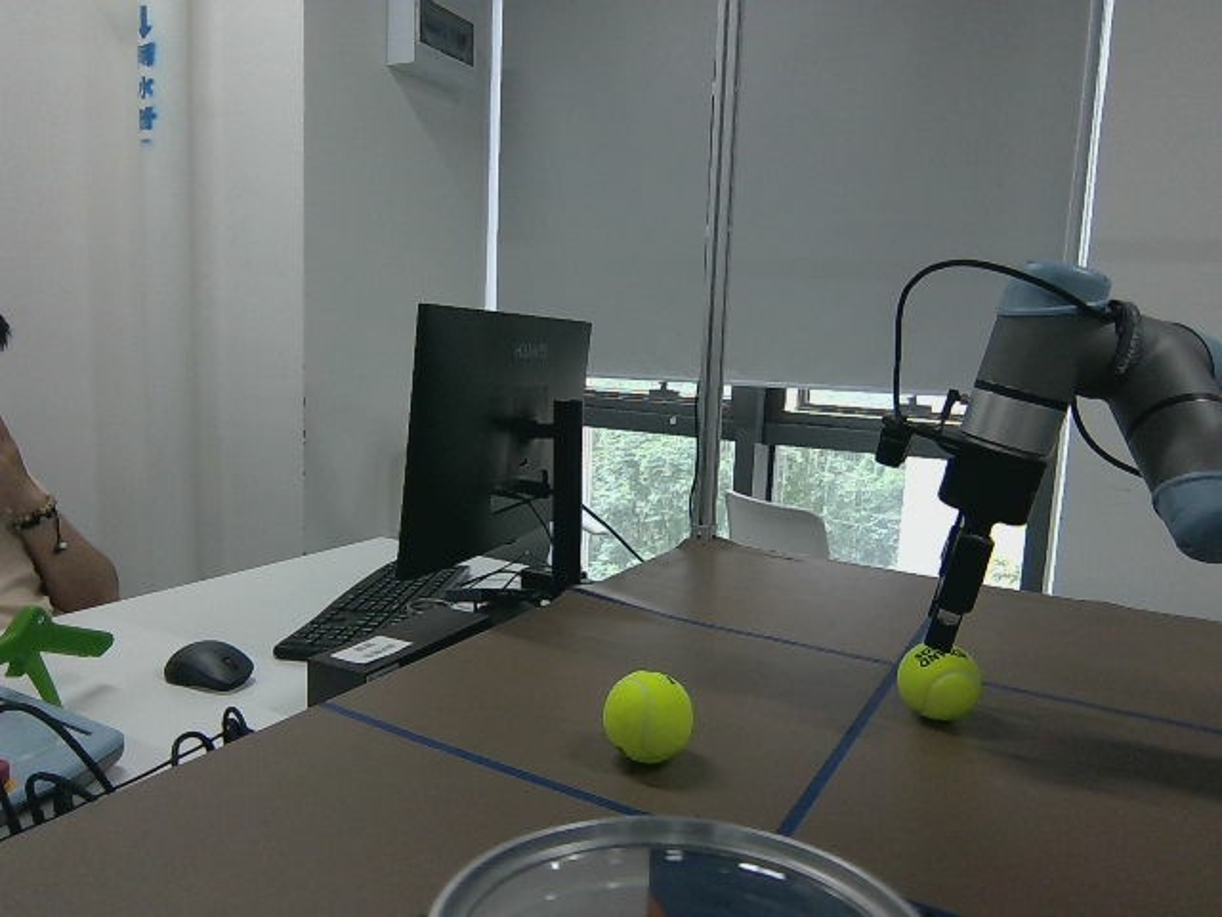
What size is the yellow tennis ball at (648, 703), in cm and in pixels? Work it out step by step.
Actual size ≈ 6.6 cm
Edge pixels: (648, 671), (648, 763)
Apparent size = 763 - 671 = 92 px
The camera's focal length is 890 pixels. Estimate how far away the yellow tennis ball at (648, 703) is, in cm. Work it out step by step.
Depth = focal length * actual size / apparent size = 890 * 6.6 / 92 = 63.8 cm
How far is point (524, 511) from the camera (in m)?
1.266
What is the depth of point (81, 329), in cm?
247.3
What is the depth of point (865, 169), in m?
2.395
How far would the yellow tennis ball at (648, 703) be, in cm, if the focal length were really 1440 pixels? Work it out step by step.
Depth = focal length * actual size / apparent size = 1440 * 6.6 / 92 = 103.3 cm
